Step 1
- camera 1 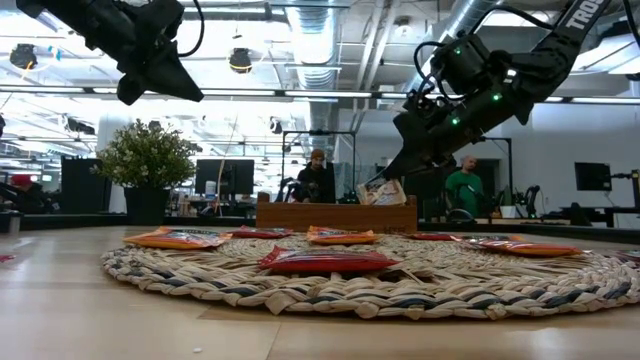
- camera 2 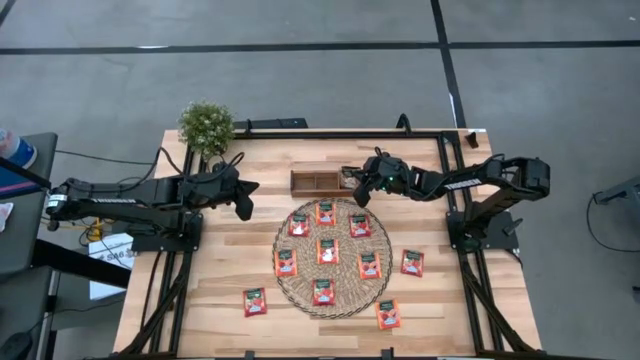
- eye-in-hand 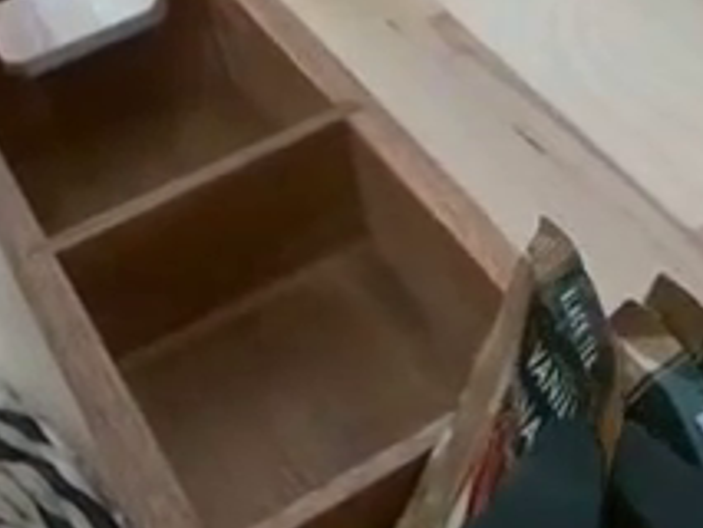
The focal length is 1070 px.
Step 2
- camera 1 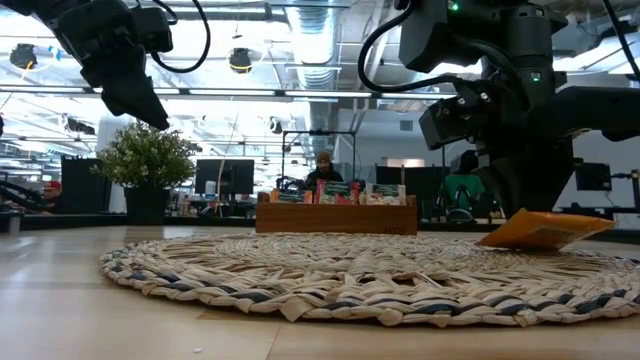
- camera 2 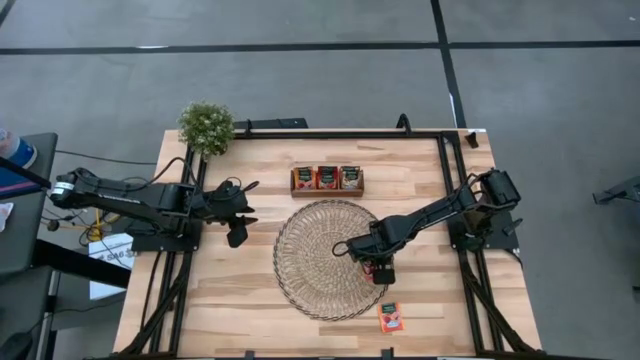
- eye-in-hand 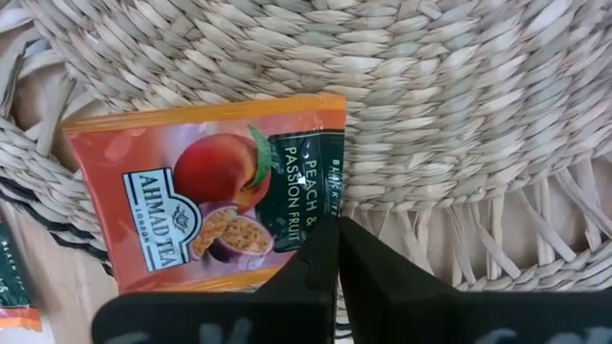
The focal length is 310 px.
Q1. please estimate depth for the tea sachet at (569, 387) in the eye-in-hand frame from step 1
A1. 11.8 cm.

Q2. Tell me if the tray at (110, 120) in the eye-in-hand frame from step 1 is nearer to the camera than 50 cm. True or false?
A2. True.

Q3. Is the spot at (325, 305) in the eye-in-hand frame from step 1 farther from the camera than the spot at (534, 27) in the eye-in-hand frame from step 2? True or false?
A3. True.

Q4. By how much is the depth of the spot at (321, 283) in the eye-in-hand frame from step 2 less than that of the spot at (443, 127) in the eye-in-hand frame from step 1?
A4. 23.0 cm.

